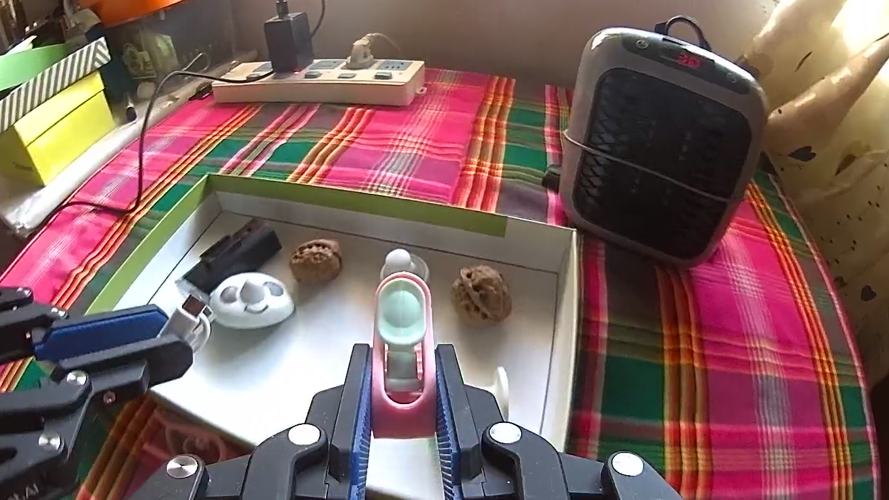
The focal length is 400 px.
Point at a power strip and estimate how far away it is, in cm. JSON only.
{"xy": [327, 81], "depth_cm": 39.2}
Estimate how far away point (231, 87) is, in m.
0.425
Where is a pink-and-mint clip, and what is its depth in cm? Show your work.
Location: (402, 341)
Edges: (372, 355), (434, 355)
Size in the image = 434 − 372 = 62 px
Physical size ≈ 1.7 cm
Depth = focal length × physical size ÷ size in the image = 400 × 1.7 ÷ 62 = 11.0 cm
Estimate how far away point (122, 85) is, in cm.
51.1
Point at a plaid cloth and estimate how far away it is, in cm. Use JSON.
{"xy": [721, 370], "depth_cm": 16.6}
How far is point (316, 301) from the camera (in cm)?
21.8
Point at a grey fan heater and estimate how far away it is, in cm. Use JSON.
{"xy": [663, 134], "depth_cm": 17.2}
